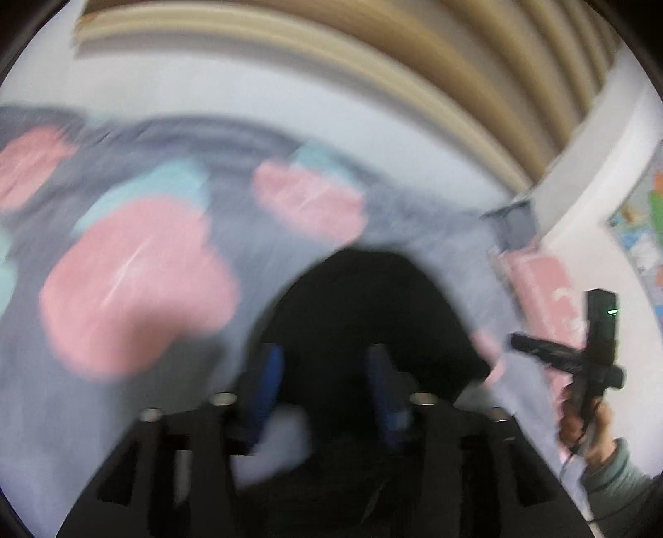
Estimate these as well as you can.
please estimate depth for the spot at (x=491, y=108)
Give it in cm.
42.1 centimetres from the camera.
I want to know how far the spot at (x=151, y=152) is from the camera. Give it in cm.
It's about 29.6 centimetres away.
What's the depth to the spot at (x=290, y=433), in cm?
The depth is 19.1 centimetres.
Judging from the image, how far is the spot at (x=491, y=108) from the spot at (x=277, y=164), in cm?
Estimated: 54.0 centimetres.
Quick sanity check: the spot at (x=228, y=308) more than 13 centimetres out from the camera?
yes
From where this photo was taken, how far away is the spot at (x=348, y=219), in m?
It's 0.424 metres away.
